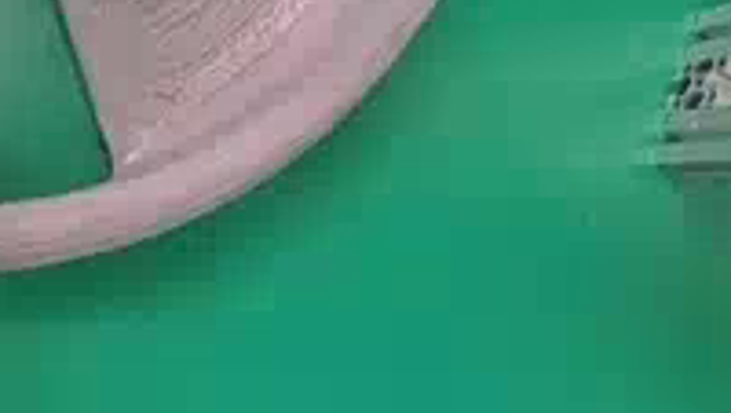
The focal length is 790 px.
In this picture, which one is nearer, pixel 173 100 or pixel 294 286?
pixel 173 100

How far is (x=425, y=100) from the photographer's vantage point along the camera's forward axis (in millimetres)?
268

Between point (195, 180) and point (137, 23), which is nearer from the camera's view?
point (195, 180)

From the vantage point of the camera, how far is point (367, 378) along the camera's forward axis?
0.26 meters

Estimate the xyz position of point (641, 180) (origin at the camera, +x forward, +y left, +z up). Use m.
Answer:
(0.310, -0.099, 0.009)

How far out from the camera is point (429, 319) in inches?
10.55

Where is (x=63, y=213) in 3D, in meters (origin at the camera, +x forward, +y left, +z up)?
(0.177, 0.071, -0.002)

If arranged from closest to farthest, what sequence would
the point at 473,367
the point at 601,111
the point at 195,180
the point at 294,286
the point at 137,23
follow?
the point at 195,180, the point at 137,23, the point at 294,286, the point at 473,367, the point at 601,111

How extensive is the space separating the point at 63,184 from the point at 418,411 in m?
0.14

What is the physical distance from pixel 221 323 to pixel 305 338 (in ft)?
0.09

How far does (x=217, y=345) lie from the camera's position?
23.3 centimetres

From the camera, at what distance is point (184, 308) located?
0.23 meters

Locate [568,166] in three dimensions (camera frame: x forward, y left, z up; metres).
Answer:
(0.295, -0.070, 0.014)

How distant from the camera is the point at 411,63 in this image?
0.27 metres

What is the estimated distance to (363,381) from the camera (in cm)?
25.7

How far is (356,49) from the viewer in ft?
0.71

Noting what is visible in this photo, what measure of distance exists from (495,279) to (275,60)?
0.11m

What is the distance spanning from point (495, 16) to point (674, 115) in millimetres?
81

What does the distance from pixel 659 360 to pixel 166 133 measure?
0.21 m

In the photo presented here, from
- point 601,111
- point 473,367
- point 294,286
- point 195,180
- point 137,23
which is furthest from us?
point 601,111

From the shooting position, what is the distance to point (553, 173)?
0.29 metres

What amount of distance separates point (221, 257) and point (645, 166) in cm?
16.6

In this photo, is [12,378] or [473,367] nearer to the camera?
[12,378]
